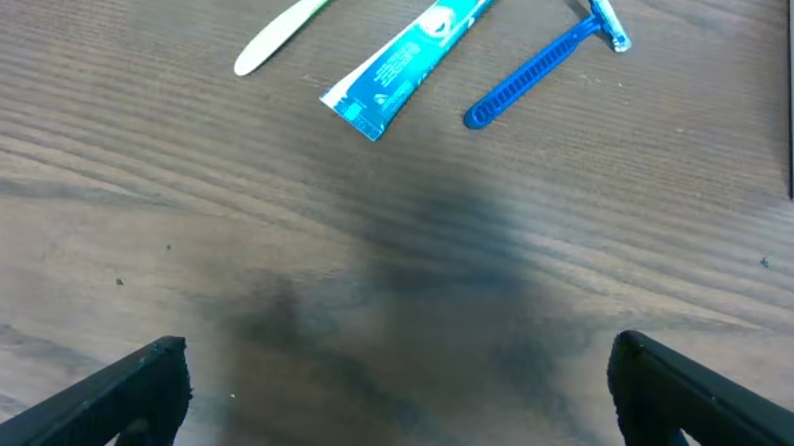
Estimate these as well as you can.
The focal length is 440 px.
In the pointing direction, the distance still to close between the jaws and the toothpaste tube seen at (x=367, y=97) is 13.7 cm.
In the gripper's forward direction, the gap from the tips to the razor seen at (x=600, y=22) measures 19.0 cm.
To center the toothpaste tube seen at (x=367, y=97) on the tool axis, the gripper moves 1.0 cm left and 2.5 cm up.
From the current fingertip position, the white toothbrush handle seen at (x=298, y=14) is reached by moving 4.7 cm left, 5.9 cm up and 17.7 cm forward.
